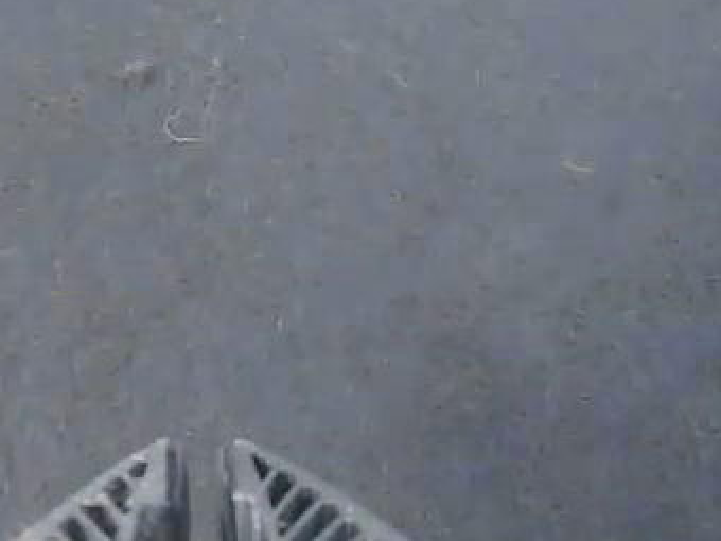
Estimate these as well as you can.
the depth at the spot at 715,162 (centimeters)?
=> 23.1
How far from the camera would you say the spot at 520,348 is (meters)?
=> 0.210
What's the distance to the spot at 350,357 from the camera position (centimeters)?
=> 20.9
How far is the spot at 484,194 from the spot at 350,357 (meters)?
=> 0.051
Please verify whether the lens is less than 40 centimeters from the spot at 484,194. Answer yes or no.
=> yes
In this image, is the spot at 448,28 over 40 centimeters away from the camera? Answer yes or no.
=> no
